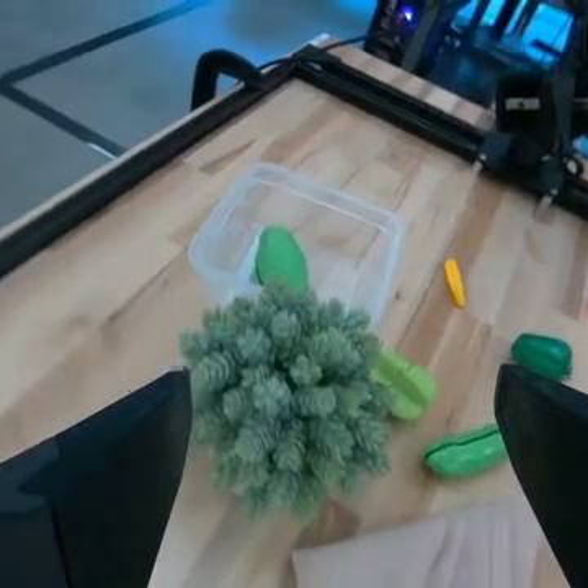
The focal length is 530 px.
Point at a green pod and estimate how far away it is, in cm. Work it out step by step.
Pixel: (463, 454)
Edge pixels: (458, 434), (471, 474)
Size in the image = sqrt((471 - 458)^2 + (474 - 434)^2) = 42 px
Physical size ≈ 3.2 cm
Distance = focal length * physical size / size in the image = 530 * 3.2 / 42 = 40.4 cm
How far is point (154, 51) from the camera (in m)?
2.476
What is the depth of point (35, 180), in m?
1.755
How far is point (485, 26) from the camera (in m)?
2.909
